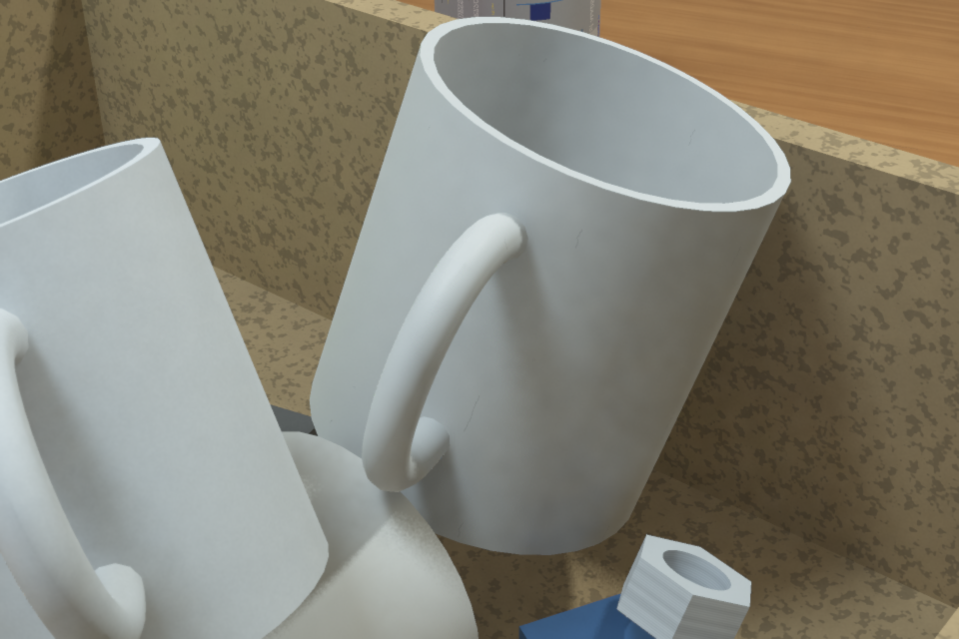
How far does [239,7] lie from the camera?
1.554 ft

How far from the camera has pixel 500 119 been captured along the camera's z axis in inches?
14.85

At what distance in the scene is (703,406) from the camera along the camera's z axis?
16.59 inches

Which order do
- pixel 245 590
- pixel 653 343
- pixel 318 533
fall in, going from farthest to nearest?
1. pixel 653 343
2. pixel 318 533
3. pixel 245 590

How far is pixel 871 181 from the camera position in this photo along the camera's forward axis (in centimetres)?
35.4

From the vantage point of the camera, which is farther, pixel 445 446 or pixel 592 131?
pixel 592 131

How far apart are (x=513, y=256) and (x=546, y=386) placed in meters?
0.034

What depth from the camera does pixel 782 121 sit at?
1.228 ft

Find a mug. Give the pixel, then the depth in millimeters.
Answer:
[566,293], 310 millimeters

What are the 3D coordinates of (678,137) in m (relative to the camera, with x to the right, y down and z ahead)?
(0.049, -0.045, 0.373)

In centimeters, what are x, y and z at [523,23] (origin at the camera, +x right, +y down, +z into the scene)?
(1.1, -7.2, 36.4)

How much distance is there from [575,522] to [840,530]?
0.320ft

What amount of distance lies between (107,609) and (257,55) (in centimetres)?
29.1

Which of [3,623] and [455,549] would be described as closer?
[3,623]

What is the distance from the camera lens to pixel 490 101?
372mm

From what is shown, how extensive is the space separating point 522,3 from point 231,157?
13.9 centimetres

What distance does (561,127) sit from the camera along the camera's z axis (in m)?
0.382

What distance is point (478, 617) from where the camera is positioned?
1.295 feet
